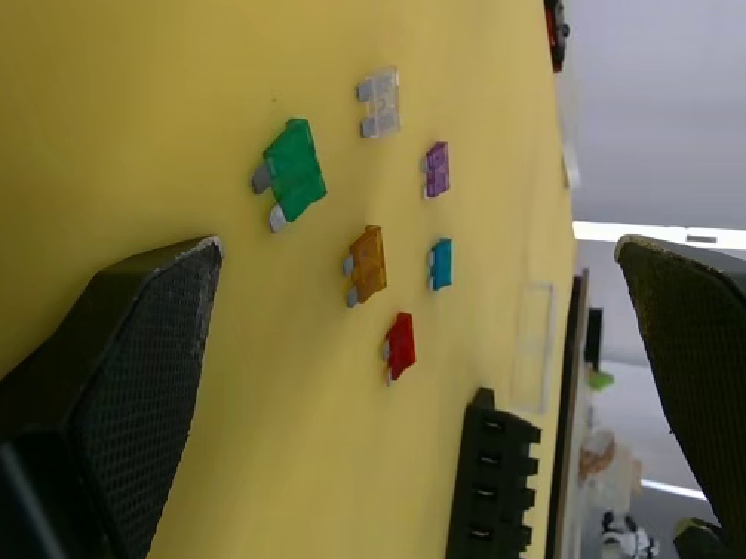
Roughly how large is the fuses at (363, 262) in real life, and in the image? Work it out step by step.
Actual size ≈ 1.9 cm
Edge pixels: (360, 234), (368, 299)
Size in the image = √((368 − 360)² + (299 − 234)²) = 65 px
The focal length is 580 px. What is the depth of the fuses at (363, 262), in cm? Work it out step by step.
Depth = focal length × actual size ÷ size in the image = 580 × 1.9 ÷ 65 = 17.0 cm
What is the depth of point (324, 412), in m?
0.14
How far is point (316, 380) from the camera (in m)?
0.14
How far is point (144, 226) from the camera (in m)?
0.09
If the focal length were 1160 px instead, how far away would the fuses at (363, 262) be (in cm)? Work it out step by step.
Depth = focal length × actual size ÷ size in the image = 1160 × 1.9 ÷ 65 = 33.9 cm
